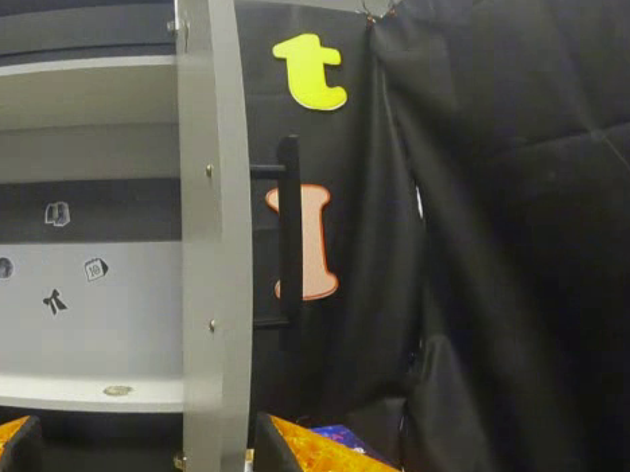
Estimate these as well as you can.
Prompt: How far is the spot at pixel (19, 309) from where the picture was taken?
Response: 0.609 meters

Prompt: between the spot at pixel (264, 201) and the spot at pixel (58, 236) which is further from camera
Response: the spot at pixel (264, 201)

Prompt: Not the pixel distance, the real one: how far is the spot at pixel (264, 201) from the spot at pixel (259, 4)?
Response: 0.676 meters

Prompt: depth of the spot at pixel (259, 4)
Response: 1.109 meters

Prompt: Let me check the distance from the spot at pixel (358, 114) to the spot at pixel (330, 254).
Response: 0.437 meters

